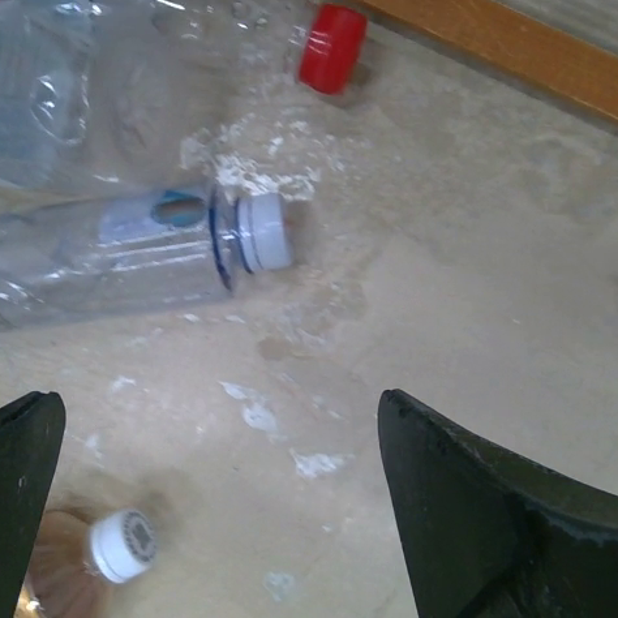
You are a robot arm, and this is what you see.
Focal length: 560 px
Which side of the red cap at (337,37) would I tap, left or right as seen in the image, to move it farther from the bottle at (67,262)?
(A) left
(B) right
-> A
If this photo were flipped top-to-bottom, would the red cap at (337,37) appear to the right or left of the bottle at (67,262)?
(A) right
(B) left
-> A
